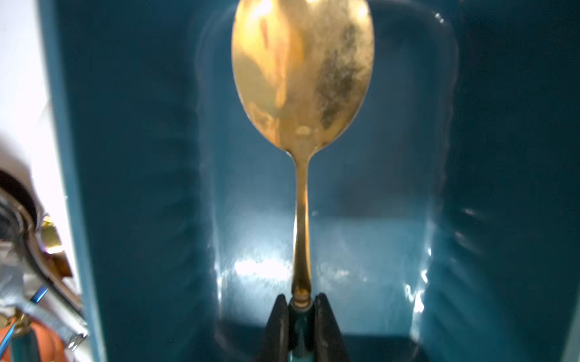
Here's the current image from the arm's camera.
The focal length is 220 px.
Q: From the camera, how far is the spot at pixel (282, 170)?
A) 24.4cm
B) 12.8cm
A: B
Q: From the camera, how far is the spot at pixel (324, 357)?
A) 19.8cm
B) 6.2cm
C) 11.1cm
A: B
Q: From the camera, how far is the spot at pixel (78, 101)?
A) 6.9cm
B) 14.8cm
A: A
